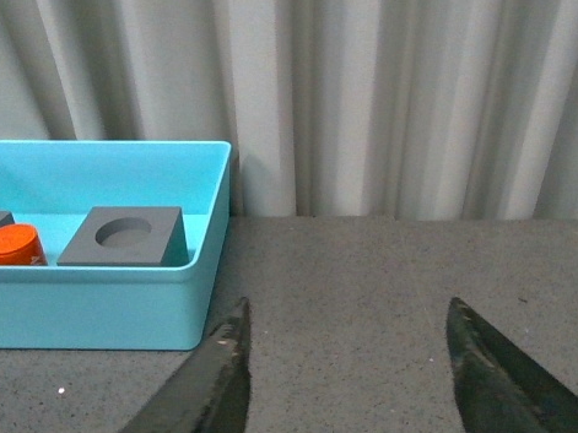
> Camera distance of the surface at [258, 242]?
About 58.4 cm.
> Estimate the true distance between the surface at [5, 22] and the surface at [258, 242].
It's about 37.0 cm.
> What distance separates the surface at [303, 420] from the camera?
38.1 cm or so.
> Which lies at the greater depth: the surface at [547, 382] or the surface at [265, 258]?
The surface at [265, 258], it's more distant.
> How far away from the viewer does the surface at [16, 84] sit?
It's 55.4 cm away.
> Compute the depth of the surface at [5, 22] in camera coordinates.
It's roughly 53.0 cm from the lens.
